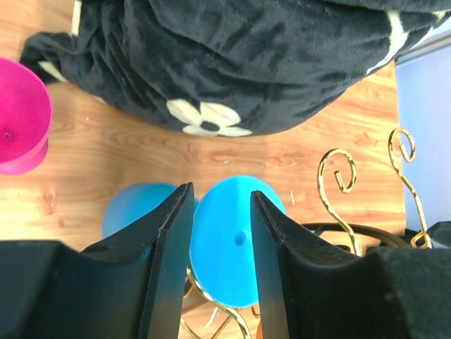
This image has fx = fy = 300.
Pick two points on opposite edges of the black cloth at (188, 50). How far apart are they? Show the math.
Actual size ≈ 41.4 cm
Endpoints: (23, 50), (400, 50)
Size in the image = 400 - 23 = 377 px
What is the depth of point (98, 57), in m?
0.343
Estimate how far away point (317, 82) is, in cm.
29.2
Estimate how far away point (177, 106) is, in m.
0.335
